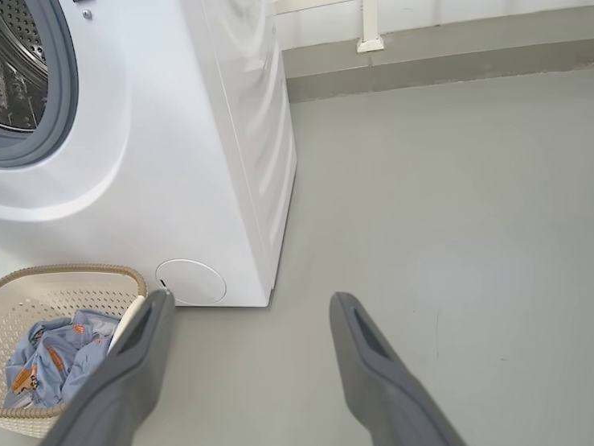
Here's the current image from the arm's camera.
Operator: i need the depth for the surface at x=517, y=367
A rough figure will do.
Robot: 50cm
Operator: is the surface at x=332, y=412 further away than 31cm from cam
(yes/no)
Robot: yes
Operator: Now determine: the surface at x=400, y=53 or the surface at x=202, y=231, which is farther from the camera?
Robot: the surface at x=400, y=53
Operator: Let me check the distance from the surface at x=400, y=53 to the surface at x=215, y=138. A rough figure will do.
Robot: 89cm
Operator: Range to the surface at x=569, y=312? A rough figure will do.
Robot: 54cm
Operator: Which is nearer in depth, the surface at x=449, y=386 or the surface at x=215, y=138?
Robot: the surface at x=215, y=138
